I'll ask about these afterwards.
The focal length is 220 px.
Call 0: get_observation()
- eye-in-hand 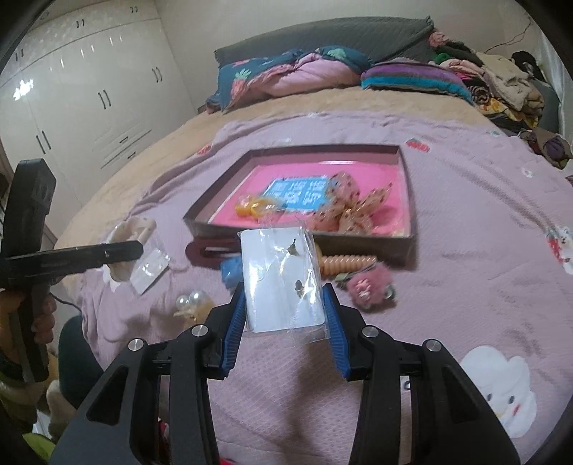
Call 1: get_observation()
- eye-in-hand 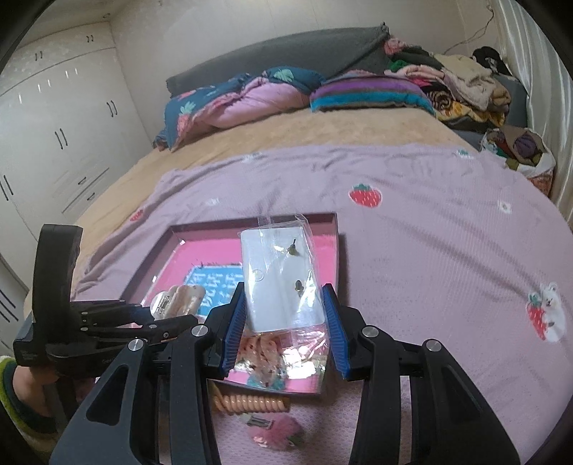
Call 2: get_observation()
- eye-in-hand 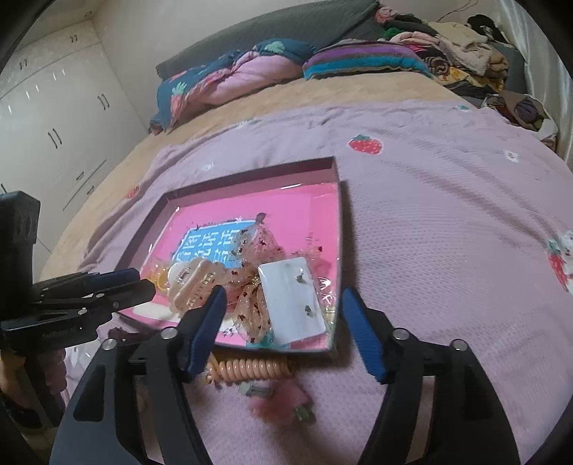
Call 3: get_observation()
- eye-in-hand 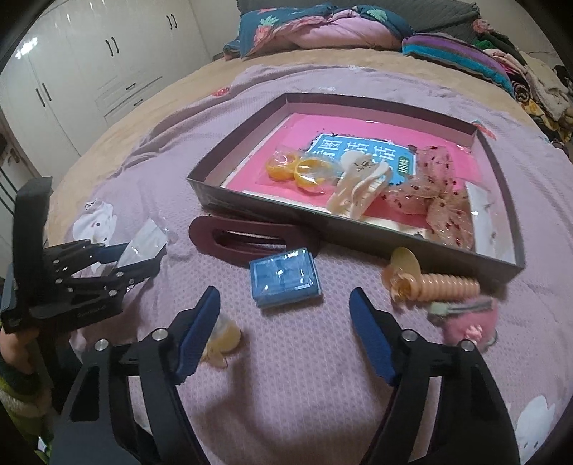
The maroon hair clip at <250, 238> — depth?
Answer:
0.168 m.
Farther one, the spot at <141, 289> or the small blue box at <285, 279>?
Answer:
The spot at <141, 289>.
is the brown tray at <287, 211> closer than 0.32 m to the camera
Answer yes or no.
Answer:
Yes.
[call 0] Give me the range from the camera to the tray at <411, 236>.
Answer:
0.181 m.
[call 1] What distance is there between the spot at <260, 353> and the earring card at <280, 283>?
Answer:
0.104 m.
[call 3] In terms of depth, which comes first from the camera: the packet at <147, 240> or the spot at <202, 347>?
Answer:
The spot at <202, 347>.
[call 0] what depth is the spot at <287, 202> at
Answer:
0.326 m.
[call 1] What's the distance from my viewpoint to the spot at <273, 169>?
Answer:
0.509 m.
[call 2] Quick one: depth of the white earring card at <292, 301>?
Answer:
0.163 m.
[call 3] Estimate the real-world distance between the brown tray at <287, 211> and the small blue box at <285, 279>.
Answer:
0.049 m.
